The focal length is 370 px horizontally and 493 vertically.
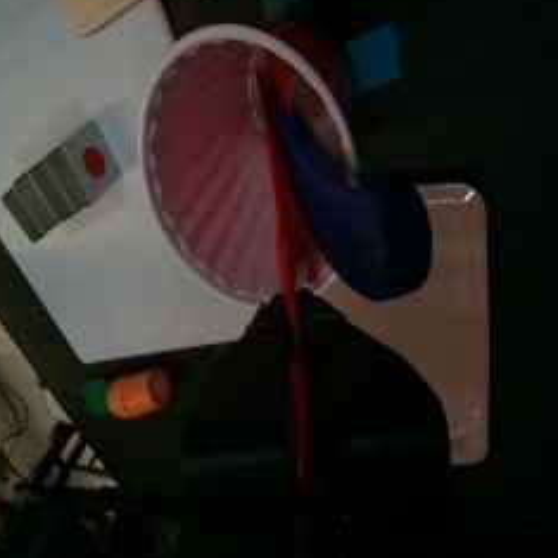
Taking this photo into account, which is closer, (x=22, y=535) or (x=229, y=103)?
(x=229, y=103)

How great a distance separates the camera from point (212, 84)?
0.196 meters

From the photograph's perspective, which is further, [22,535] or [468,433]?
[22,535]

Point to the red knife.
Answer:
[288, 274]

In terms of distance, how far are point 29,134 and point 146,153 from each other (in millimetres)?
223

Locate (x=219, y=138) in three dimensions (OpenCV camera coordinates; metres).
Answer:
(-0.035, -0.062, 0.217)

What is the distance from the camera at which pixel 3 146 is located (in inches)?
13.19

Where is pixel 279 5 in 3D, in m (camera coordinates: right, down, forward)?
(0.000, -0.126, 0.225)

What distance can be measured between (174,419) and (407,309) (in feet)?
1.028

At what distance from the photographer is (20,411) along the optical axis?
2.699 meters

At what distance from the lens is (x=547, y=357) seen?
0.936ft

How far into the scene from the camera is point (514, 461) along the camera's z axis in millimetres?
345

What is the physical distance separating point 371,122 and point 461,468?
0.280m

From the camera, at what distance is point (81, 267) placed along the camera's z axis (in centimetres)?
38.3

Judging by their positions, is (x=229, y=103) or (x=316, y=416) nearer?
(x=316, y=416)

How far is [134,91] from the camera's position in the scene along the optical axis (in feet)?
0.902

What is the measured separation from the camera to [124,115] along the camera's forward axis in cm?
28.6

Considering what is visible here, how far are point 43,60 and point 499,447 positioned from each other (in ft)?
1.510
